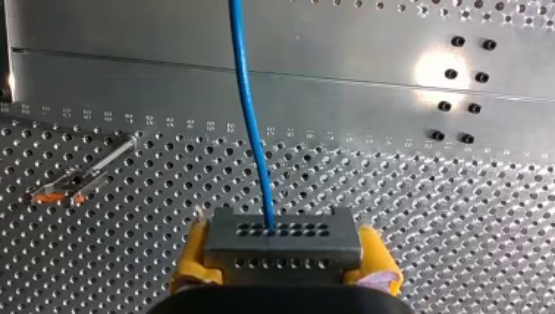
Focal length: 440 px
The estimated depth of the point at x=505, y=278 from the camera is 0.489 meters.
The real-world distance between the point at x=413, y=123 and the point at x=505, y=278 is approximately 0.211 meters.
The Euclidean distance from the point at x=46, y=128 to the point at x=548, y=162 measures 0.506 meters.
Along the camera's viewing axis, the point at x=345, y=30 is 0.418 meters out.
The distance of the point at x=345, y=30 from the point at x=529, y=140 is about 0.217 meters.
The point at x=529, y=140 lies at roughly 0.447 meters from the camera.
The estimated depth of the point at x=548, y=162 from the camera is 0.454 meters.
